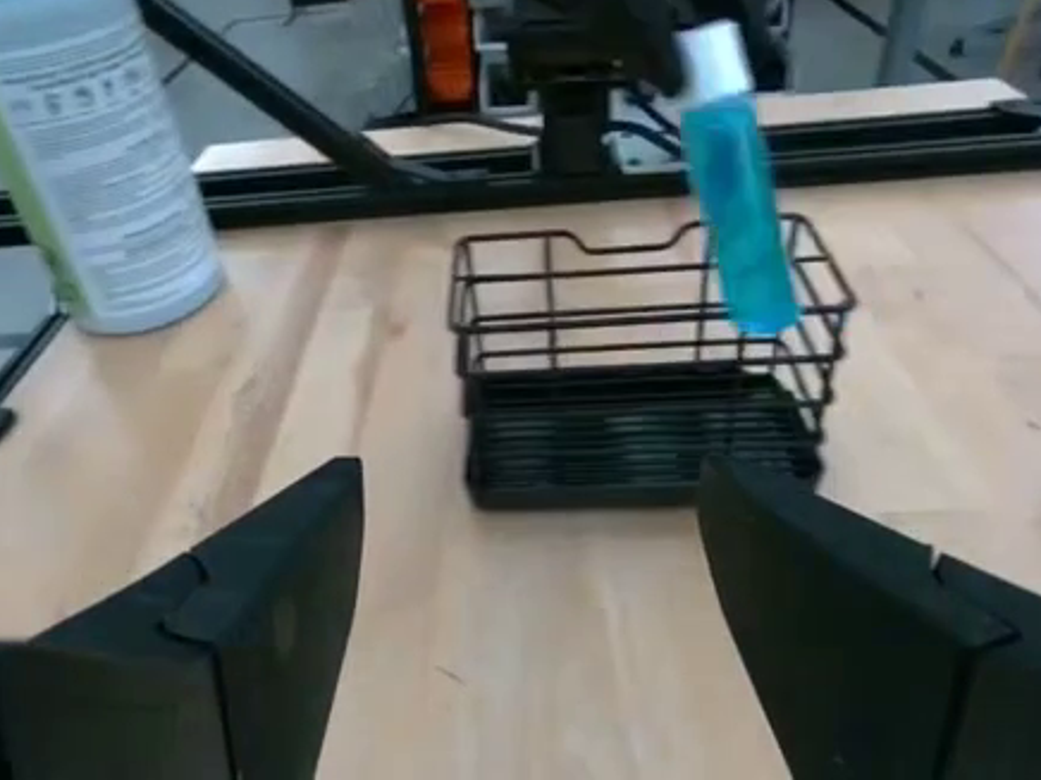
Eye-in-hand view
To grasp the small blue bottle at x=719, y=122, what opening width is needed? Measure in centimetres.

2.2

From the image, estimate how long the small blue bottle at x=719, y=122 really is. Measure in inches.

3.6

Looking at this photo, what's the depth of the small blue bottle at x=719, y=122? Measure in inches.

8.4

